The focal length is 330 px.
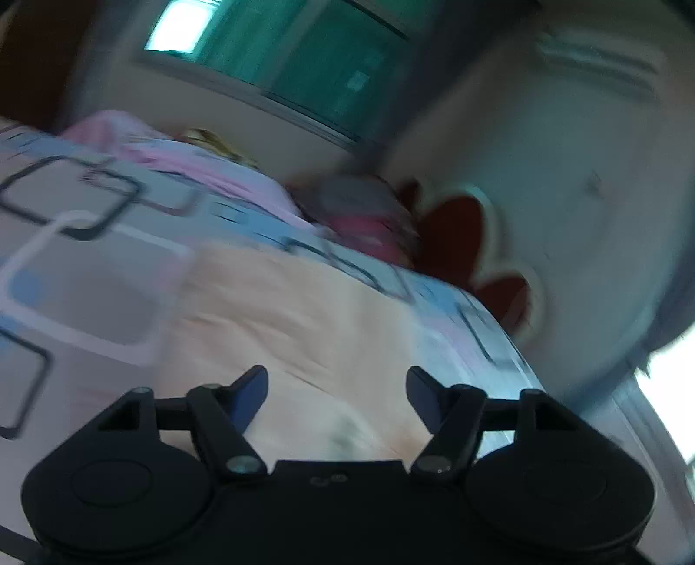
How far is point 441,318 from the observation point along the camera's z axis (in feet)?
2.54

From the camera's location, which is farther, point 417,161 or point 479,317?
point 417,161

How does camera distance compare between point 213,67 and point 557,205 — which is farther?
point 213,67

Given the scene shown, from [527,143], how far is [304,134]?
130.2 centimetres

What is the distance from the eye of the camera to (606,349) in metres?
0.88

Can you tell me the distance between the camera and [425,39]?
1461mm

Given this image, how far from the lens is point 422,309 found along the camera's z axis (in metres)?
0.75

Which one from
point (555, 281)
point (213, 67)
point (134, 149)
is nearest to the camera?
point (134, 149)

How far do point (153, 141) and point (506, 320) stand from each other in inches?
56.67

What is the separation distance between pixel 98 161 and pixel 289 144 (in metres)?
1.52

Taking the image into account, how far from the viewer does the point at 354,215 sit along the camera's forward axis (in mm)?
1563

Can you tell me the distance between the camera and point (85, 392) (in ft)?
0.62

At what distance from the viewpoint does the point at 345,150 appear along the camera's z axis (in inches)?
77.14

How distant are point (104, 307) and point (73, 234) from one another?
0.14m

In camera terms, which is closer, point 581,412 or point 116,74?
point 581,412

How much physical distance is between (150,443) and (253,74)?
2042 millimetres

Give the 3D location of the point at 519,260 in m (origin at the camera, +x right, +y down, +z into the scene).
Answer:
(0.774, -0.162, 1.280)

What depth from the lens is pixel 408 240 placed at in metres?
1.66

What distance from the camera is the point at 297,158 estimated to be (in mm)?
1880

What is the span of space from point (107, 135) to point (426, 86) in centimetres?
180.0

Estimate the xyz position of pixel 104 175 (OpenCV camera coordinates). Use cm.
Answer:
(-44.1, -22.3, 43.9)

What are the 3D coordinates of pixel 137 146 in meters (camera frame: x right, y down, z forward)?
(-0.530, -0.385, 0.635)

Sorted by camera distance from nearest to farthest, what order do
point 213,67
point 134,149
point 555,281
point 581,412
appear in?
1. point 134,149
2. point 581,412
3. point 555,281
4. point 213,67
